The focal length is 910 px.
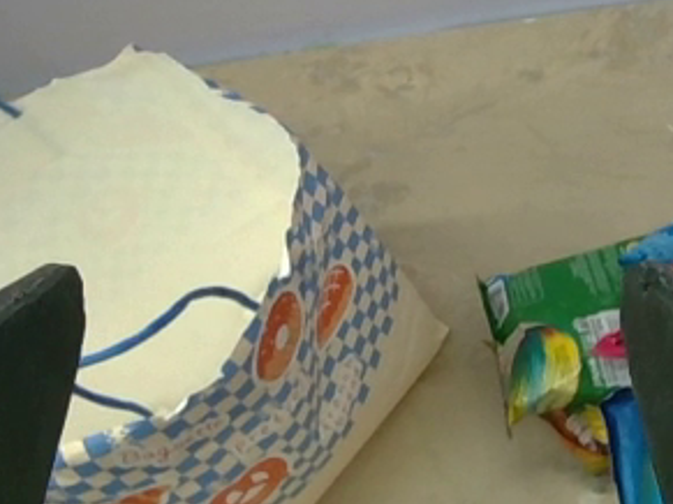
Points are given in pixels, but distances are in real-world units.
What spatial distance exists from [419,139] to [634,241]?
9.00 inches

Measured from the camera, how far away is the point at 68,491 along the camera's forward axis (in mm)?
445

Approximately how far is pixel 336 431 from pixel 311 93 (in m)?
0.415

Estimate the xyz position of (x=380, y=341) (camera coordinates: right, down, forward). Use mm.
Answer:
(28, 55, 573)

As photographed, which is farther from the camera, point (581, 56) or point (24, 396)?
point (581, 56)

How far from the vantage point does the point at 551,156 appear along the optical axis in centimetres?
73.3

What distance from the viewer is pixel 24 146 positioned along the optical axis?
58.6cm

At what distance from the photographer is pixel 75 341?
0.149m

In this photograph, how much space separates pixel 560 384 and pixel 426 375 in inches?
5.38

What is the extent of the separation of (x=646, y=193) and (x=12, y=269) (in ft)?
1.503

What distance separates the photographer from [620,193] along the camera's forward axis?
691mm

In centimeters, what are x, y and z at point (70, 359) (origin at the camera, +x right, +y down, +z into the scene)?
(-4.2, 1.7, 14.6)

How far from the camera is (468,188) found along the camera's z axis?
74.8 cm

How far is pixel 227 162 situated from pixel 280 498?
0.200 metres

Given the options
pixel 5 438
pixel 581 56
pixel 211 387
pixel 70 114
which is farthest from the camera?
pixel 581 56

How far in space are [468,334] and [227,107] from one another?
28.0 centimetres

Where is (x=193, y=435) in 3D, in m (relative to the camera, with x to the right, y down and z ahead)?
(-0.068, 0.086, 0.440)

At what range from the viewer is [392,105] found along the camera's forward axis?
0.828 meters

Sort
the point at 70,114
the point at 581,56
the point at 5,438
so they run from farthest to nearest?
the point at 581,56, the point at 70,114, the point at 5,438

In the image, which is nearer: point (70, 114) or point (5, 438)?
point (5, 438)

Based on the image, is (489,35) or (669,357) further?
(489,35)

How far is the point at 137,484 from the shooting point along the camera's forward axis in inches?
17.93

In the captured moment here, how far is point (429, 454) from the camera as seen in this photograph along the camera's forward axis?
64.5 cm
